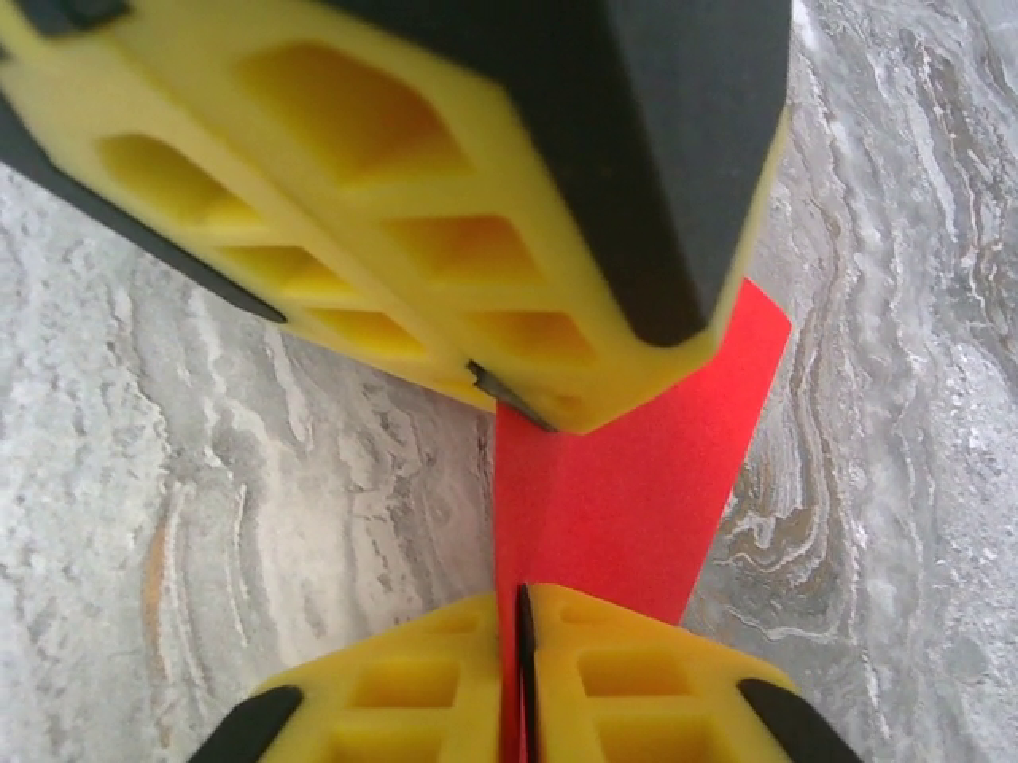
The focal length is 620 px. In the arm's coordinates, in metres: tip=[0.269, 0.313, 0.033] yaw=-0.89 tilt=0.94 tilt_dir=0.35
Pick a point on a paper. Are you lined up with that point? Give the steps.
Paper: pixel (637, 477)
Going straight down, the gripper lands at: (478, 624)
Gap right in the picture ~ 0.030 m
Gap up in the picture ~ 0.027 m
Picture right, in the arm's axes = (cos(yaw), sin(yaw)) = (cos(-0.89), sin(-0.89)) = (0.629, -0.777)
Picture up, in the arm's axes = (-sin(yaw), cos(yaw)) = (0.777, 0.629)
Move = gap right * picture right + gap up * picture up = 0.030 * (0.629, -0.777) + 0.027 * (0.777, 0.629) = (0.040, -0.006) m
Target = tip + move = (0.269, 0.313) + (0.040, -0.006) = (0.309, 0.307) m
Length of the move = sqrt(0.040**2 + (-0.006)**2) = 0.040 m
Lined up (within 0.02 m)? 0.040 >= 0.02, so no
